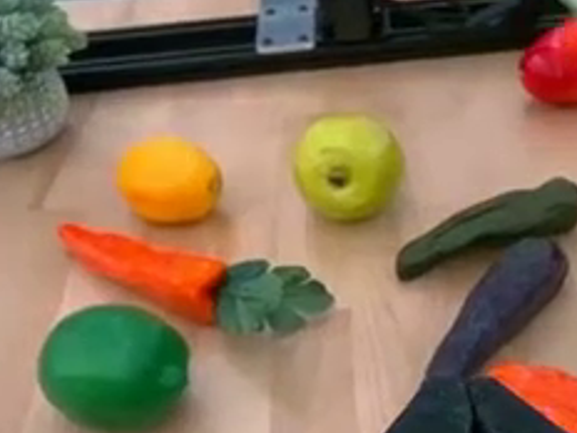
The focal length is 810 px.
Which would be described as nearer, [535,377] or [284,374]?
[535,377]

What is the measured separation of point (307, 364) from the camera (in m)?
0.470

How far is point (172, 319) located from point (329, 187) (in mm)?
130

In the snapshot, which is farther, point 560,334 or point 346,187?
point 346,187

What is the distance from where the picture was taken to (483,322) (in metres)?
0.442

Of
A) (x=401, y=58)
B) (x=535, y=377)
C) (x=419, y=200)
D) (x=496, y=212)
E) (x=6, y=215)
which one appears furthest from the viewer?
(x=401, y=58)

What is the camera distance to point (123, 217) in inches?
23.65

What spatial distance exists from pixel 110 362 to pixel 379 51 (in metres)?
0.388

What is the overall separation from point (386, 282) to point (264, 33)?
0.307 m

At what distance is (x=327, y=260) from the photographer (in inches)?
21.03

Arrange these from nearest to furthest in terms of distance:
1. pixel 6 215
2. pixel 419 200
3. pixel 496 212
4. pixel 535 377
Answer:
1. pixel 535 377
2. pixel 496 212
3. pixel 419 200
4. pixel 6 215

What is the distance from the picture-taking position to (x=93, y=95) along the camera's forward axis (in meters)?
0.733

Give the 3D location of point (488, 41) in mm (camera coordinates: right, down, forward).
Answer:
(174, -150, 692)

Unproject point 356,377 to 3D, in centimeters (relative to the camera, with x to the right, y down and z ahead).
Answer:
(4.0, 9.2, 45.8)

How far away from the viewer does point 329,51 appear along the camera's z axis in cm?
70.4

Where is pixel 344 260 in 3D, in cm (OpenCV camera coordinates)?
(3.8, 2.9, 53.2)

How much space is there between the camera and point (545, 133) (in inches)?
23.72

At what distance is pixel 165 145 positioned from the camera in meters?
0.572

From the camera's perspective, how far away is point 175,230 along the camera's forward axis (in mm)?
579

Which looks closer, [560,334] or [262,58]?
[560,334]

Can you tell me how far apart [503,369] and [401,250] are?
0.144m

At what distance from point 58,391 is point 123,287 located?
0.380 feet

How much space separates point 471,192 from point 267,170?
155mm
